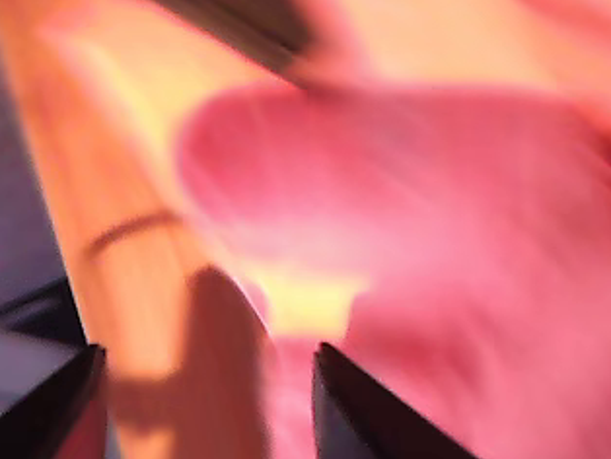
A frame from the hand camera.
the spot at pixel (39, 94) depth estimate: 0.277 meters.
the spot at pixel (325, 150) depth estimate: 0.240 meters.
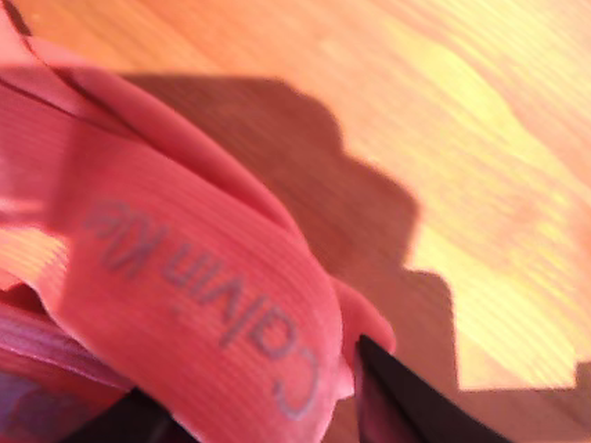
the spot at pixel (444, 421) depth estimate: 0.095 meters.
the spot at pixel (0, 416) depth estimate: 0.140 meters.
